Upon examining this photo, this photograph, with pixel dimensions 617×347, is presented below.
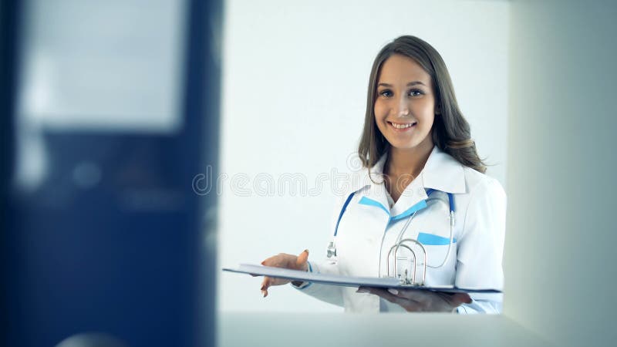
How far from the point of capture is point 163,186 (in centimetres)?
56

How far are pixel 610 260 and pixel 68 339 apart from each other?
97 centimetres

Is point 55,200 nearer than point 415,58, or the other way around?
point 55,200

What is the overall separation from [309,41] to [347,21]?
111 millimetres

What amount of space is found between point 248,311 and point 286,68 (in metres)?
0.63

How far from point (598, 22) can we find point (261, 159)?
797mm

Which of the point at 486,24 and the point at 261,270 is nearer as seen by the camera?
the point at 261,270

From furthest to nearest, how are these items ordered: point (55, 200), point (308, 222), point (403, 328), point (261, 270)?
point (308, 222) → point (403, 328) → point (261, 270) → point (55, 200)

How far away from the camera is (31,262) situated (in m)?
0.55

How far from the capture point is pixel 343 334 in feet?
3.31

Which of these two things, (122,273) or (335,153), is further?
(335,153)

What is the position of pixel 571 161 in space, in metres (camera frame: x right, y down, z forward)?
(0.59, -0.03, 1.02)

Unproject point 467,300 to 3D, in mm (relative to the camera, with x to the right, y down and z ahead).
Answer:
(410, 326, 1175)

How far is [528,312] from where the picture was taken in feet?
3.78

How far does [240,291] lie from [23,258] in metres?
0.67

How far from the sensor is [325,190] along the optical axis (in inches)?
47.3

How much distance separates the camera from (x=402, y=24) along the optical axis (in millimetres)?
1180

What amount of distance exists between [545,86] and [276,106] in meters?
0.66

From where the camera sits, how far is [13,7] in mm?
546

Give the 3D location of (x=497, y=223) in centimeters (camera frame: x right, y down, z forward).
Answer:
(51, 13, 124)

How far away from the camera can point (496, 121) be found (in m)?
1.23

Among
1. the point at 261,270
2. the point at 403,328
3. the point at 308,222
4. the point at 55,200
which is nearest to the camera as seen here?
the point at 55,200

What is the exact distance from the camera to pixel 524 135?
46.6 inches
